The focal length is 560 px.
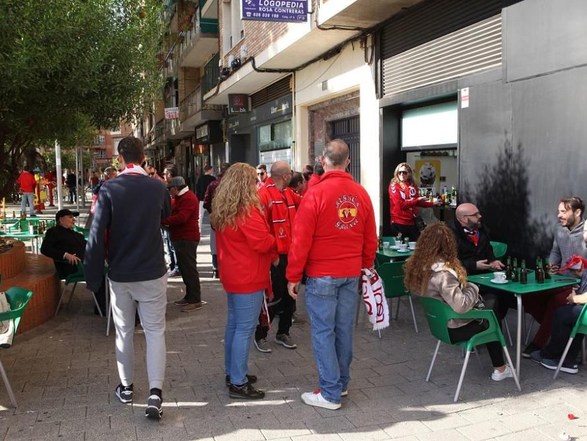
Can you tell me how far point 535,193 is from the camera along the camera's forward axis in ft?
23.5

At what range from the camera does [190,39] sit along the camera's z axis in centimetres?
2448

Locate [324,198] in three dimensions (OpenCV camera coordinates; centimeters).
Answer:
(22, -16, 393)

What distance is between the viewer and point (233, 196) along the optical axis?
4.18 metres

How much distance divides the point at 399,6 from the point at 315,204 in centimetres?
660

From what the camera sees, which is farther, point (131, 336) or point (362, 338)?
point (362, 338)

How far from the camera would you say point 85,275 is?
3931 mm

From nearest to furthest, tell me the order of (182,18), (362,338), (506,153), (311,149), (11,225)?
(362,338) < (506,153) < (11,225) < (311,149) < (182,18)

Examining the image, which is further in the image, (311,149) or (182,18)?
(182,18)

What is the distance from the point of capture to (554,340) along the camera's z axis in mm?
4861

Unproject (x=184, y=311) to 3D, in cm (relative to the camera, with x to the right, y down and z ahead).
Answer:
(-140, 117, 715)

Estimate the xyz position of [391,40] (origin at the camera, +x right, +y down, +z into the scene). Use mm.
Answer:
(1789, -3300, 10196)

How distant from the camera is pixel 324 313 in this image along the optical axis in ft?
13.2

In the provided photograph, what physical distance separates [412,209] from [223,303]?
324 cm

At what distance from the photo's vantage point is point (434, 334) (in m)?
4.55

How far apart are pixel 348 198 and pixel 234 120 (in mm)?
17487

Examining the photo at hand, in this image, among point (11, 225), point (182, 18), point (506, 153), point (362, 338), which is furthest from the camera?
point (182, 18)

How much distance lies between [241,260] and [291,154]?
11024 mm

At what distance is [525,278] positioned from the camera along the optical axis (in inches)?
194

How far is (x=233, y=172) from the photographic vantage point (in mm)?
4308

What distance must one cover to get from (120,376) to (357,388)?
1892 mm

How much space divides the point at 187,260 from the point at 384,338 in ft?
9.26

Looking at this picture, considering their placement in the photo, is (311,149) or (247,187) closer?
(247,187)
